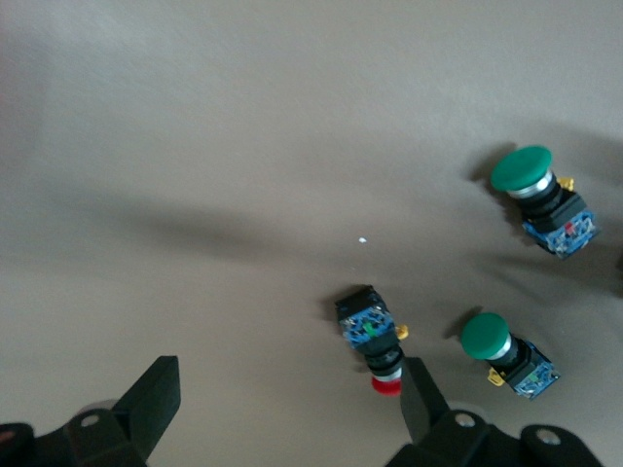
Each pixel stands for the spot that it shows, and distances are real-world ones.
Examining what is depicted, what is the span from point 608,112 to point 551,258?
0.363 feet

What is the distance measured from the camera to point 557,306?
1.020 feet

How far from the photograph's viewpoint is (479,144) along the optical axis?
0.260 m

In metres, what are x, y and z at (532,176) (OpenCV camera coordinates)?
(0.137, -0.038, 0.235)

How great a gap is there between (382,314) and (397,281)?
35 millimetres

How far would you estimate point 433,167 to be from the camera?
26.3 centimetres

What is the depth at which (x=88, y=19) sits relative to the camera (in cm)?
21.9

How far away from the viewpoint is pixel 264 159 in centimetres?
25.3

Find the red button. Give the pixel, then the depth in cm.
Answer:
(375, 341), 27.3 cm

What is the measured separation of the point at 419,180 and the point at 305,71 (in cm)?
10.6

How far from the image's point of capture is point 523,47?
0.241 m

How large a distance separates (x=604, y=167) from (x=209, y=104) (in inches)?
11.11

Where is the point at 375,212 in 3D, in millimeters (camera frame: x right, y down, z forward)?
(43, -18, 271)

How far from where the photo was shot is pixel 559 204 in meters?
0.249

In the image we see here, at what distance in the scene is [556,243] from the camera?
259 millimetres

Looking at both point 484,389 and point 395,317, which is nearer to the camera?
point 395,317

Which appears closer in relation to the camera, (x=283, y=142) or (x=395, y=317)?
(x=283, y=142)

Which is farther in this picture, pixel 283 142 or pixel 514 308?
pixel 514 308
